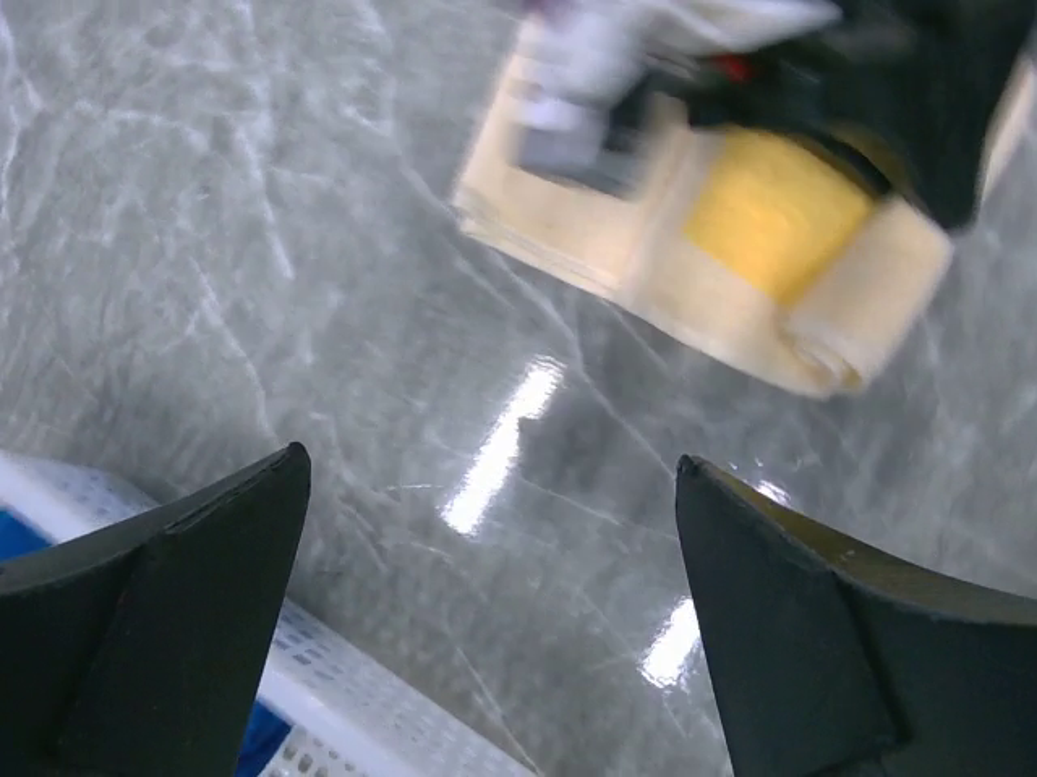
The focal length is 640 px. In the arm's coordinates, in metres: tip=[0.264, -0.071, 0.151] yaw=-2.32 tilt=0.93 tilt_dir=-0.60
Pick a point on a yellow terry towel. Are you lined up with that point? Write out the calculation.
Yellow terry towel: pixel (747, 250)
Going straight down, the gripper lands at: (563, 442)
Gap right in the image ≈ 0.076 m
Gap up in the image ≈ 0.080 m
Image right, in the arm's axes = (cos(yaw), sin(yaw)) = (cos(-2.32), sin(-2.32)) = (-0.681, -0.732)
Image up, in the arm's axes = (-sin(yaw), cos(yaw)) = (0.732, -0.681)
Move = gap right × image right + gap up × image up = 0.076 × (-0.681, -0.732) + 0.080 × (0.732, -0.681) = (0.007, -0.110) m
New position = tip + move = (0.264, -0.071) + (0.007, -0.110) = (0.271, -0.181) m
Length of the move = √(0.007² + (-0.110)²) = 0.110 m
Lined up (within 0.02 m)? 0.110 ≥ 0.02, so no
